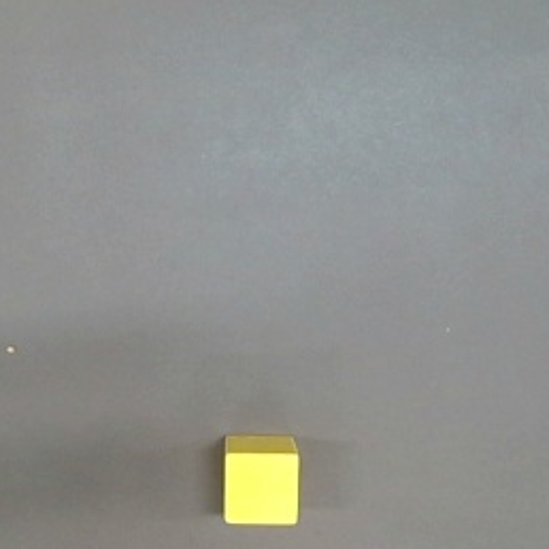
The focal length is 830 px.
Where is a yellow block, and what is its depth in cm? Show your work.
Location: (258, 460)
Endpoints: (224, 480), (298, 480)
Apparent span = 298 − 224 = 74 px
True span ≈ 4.9 cm
Distance from the camera = focal length × true span ÷ apparent span = 830 × 4.9 ÷ 74 = 55.0 cm
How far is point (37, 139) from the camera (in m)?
0.566
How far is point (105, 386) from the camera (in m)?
0.586
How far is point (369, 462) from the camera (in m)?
0.590
